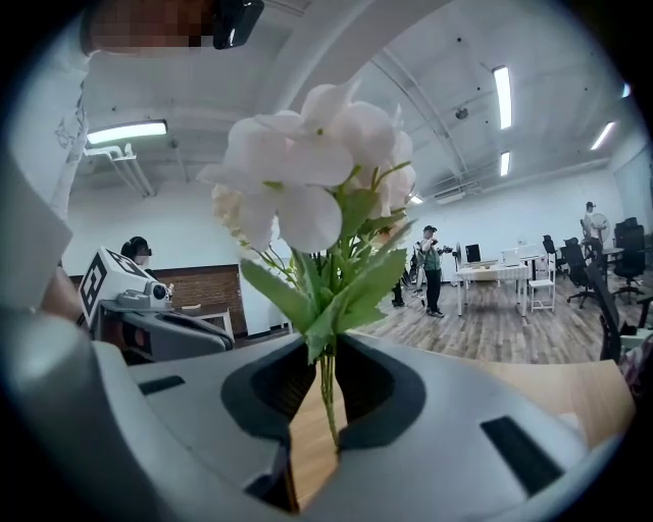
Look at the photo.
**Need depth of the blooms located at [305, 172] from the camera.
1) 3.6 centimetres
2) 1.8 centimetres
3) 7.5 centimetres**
3

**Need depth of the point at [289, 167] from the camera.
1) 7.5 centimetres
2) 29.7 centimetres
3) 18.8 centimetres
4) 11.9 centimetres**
1

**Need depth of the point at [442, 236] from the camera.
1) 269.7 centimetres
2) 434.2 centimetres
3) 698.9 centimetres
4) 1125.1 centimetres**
2

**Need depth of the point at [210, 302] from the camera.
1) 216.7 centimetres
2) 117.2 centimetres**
1

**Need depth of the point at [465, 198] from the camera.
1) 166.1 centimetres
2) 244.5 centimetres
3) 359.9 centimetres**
3

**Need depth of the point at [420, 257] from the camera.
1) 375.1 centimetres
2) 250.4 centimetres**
2

